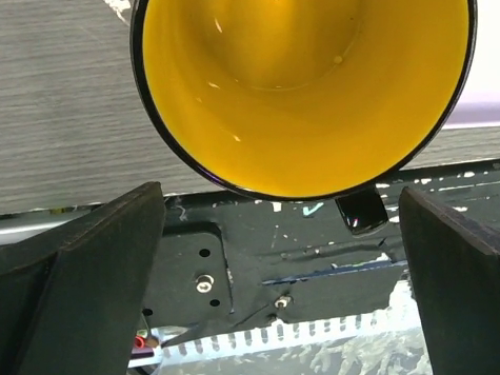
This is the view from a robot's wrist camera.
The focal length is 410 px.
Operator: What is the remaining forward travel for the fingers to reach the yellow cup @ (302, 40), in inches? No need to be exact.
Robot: 3 inches
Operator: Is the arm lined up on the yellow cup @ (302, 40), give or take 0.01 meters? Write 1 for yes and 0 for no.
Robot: 0
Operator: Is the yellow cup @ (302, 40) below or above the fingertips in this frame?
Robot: above
